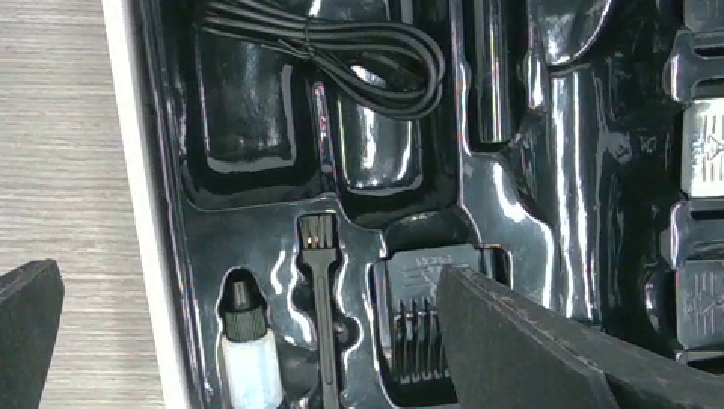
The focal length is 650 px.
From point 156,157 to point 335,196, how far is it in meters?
0.066

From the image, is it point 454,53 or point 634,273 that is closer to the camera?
point 454,53

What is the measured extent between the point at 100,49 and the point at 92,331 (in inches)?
5.03

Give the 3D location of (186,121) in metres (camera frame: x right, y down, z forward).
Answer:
(-0.065, -0.031, 0.235)

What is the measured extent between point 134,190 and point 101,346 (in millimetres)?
111

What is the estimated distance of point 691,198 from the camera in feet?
0.856

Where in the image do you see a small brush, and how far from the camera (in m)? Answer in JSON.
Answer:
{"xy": [317, 328], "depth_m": 0.245}

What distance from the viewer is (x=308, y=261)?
240mm

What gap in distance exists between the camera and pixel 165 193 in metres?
0.226

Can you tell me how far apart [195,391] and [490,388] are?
0.502 feet

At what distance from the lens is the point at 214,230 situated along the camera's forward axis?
0.756 feet

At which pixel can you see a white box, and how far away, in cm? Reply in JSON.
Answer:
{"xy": [134, 130], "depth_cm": 21.0}

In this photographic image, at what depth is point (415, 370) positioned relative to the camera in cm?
25.8

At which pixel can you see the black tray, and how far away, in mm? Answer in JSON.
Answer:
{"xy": [585, 175], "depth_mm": 278}

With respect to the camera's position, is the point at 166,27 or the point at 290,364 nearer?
the point at 166,27

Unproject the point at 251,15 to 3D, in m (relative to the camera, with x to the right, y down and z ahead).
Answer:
(-0.041, -0.069, 0.234)

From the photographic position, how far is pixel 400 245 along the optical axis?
24.8 centimetres

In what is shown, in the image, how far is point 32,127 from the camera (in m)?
0.263

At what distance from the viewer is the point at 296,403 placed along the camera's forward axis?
0.823ft

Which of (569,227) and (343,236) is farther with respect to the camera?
(569,227)
